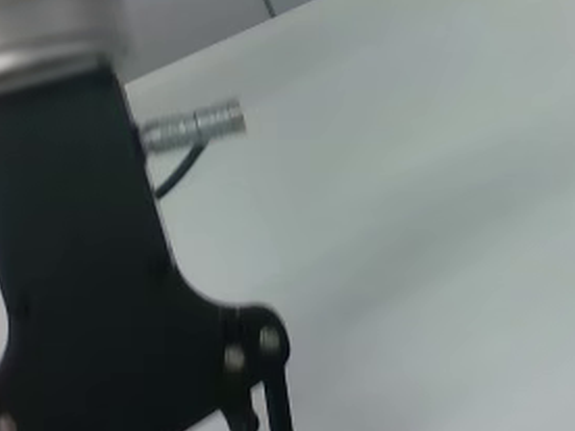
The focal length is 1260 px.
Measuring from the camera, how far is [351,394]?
461mm

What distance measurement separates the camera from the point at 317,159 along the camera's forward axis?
23.67 inches

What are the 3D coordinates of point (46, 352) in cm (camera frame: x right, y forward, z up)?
(-5.6, 30.3, -3.2)

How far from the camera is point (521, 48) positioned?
2.000ft

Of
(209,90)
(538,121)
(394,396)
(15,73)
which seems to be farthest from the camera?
(209,90)

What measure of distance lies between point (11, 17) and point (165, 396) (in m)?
0.096

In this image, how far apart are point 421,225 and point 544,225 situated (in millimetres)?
56

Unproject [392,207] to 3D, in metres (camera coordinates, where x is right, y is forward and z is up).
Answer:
(0.046, 0.544, 0.004)

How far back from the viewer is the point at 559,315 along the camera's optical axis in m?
0.449

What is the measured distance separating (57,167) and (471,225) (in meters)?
0.248

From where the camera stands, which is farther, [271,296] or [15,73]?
[271,296]

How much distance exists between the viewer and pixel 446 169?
0.552 metres

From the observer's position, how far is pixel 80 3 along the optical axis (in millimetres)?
298

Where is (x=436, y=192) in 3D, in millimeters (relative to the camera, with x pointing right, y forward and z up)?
(64, 540, 10)

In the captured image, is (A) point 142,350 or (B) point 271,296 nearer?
(A) point 142,350

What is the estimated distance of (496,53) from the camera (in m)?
0.617

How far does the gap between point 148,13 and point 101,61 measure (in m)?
0.521

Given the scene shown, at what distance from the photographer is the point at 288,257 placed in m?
0.546

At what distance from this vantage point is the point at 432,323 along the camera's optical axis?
1.556ft

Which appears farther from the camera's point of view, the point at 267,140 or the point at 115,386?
the point at 267,140

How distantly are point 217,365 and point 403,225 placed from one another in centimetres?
23.0

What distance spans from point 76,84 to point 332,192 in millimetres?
283

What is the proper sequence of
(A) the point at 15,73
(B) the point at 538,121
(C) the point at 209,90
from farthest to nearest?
(C) the point at 209,90
(B) the point at 538,121
(A) the point at 15,73
